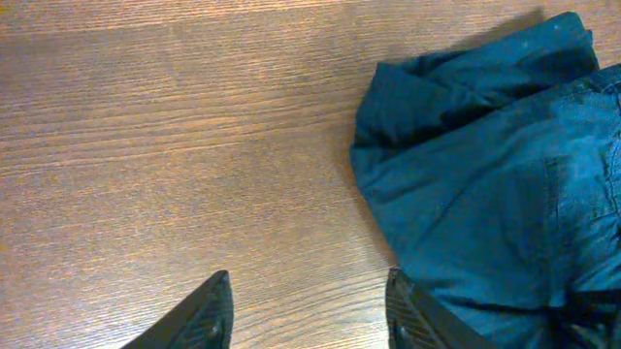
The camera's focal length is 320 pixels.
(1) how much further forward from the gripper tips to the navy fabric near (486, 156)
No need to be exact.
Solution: Roughly 17cm
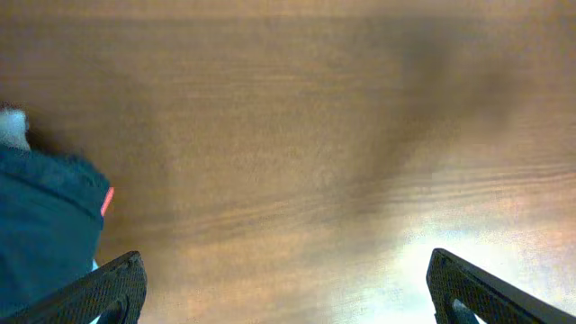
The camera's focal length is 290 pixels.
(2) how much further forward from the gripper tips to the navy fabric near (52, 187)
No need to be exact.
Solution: Roughly 13cm
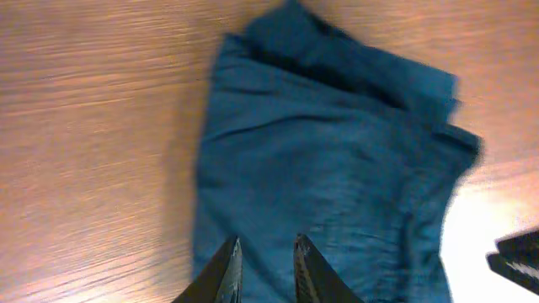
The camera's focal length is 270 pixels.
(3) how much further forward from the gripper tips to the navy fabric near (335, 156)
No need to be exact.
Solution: Roughly 17cm
